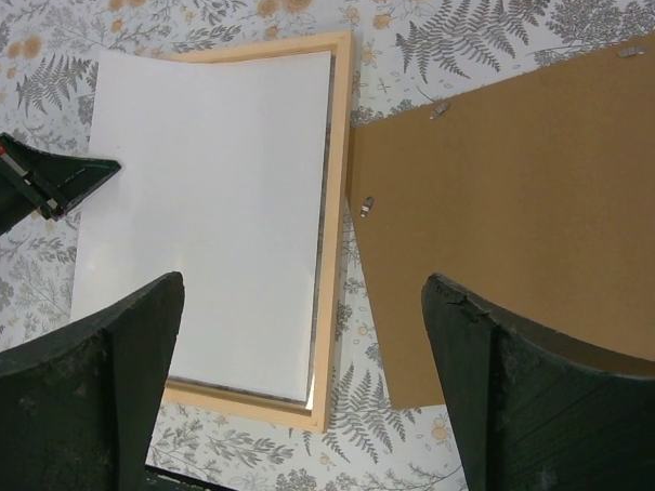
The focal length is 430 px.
1. Fingertips to the brown backing board at (519, 194): how far? Report lengths in mm.
The gap is 341 mm.
2. Measure how far the small metal clip at (367, 204) is from the gripper's fingertips. Report lengths in mm.
324 mm from the fingertips.
3. Is the white sheet at (218, 144) rightward of where the gripper currently is?
no
